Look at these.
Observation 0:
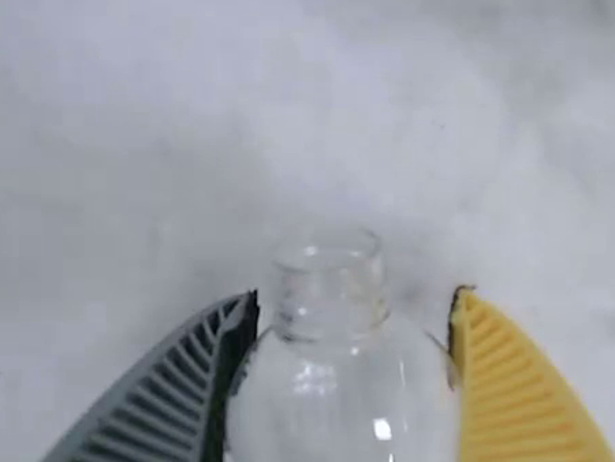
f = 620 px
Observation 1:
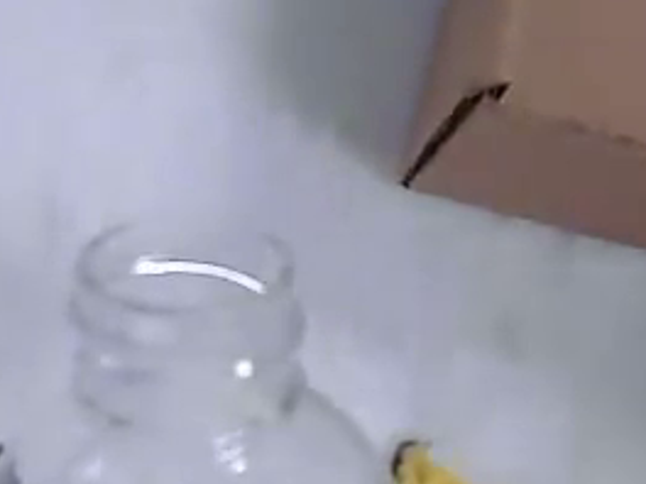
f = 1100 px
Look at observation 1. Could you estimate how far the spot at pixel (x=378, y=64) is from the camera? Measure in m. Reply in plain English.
The camera sees the spot at pixel (x=378, y=64) at a depth of 0.215 m.
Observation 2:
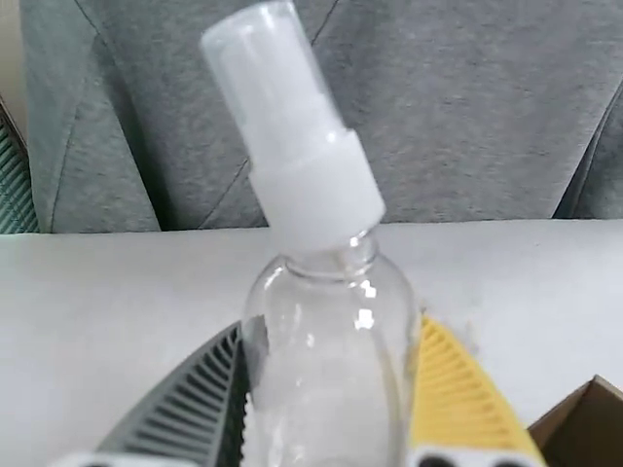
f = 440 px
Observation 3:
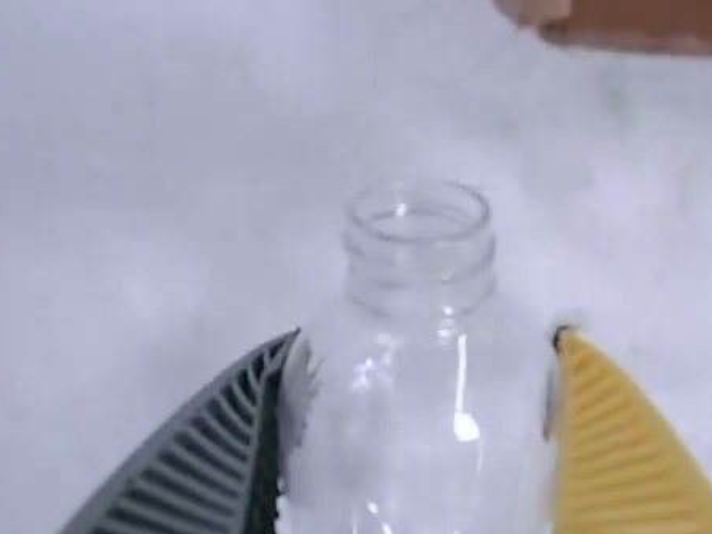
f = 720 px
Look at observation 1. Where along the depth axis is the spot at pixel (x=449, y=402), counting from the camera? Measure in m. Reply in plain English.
The distance from the camera to the spot at pixel (x=449, y=402) is 0.204 m.
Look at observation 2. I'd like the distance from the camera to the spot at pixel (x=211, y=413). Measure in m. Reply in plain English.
The distance from the camera to the spot at pixel (x=211, y=413) is 0.088 m.
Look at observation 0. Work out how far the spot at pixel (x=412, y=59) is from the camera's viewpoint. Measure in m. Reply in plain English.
Seen from the camera, the spot at pixel (x=412, y=59) lies at a depth of 0.131 m.
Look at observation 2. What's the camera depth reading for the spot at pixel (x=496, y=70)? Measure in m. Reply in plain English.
The distance between the lens and the spot at pixel (x=496, y=70) is 0.288 m.
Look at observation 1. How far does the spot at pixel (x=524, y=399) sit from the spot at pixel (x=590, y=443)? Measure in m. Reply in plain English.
Going straight from the spot at pixel (x=590, y=443) to the spot at pixel (x=524, y=399) covers 0.014 m.
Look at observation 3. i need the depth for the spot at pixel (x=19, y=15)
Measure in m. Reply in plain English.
The spot at pixel (x=19, y=15) lies at roughly 0.129 m from the camera.
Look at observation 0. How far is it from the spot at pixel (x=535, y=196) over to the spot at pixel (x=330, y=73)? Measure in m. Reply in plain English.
The straight-line distance between the spot at pixel (x=535, y=196) and the spot at pixel (x=330, y=73) is 0.053 m.
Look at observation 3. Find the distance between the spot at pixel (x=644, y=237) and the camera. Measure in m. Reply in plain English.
The estimated depth of the spot at pixel (x=644, y=237) from the camera is 0.145 m.
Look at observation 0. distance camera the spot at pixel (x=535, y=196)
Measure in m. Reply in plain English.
The depth of the spot at pixel (x=535, y=196) is 0.136 m.
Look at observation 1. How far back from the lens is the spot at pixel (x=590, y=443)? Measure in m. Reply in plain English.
Measured from the camera, the spot at pixel (x=590, y=443) is 0.205 m away.
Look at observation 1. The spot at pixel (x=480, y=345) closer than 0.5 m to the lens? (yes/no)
Yes.
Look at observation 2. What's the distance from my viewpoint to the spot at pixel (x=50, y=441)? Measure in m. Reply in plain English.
From where the picture was taken, the spot at pixel (x=50, y=441) is about 0.196 m away.
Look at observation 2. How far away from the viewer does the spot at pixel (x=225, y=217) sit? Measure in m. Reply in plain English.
The camera depth at the spot at pixel (x=225, y=217) is 0.333 m.
